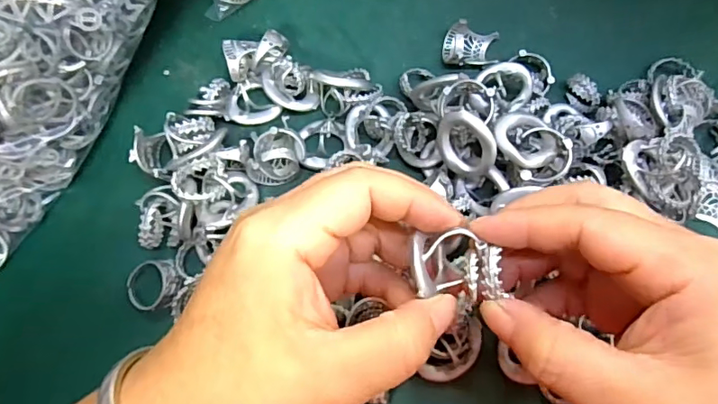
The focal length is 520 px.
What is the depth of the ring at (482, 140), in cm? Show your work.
Edge pixels: (465, 110), (466, 175)
Real span ≈ 3.2 cm
Apparent span = √((466 − 465)² + (175 − 110)²) = 65 px
Depth = focal length × real span ÷ apparent span = 520 × 3.2 ÷ 65 = 25.6 cm
